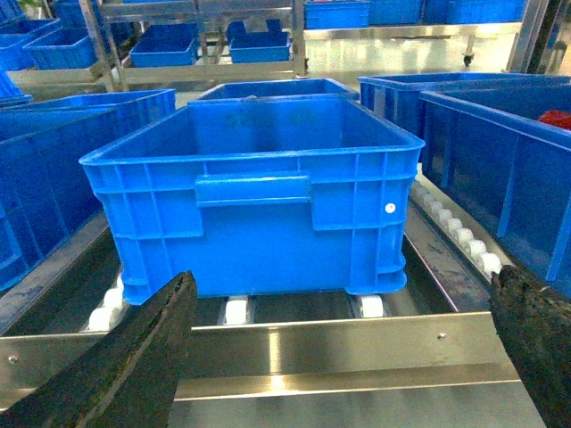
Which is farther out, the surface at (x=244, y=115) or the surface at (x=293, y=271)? surface at (x=244, y=115)
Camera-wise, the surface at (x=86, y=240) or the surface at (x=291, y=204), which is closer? surface at (x=291, y=204)
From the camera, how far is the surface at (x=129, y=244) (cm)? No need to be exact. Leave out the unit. 36
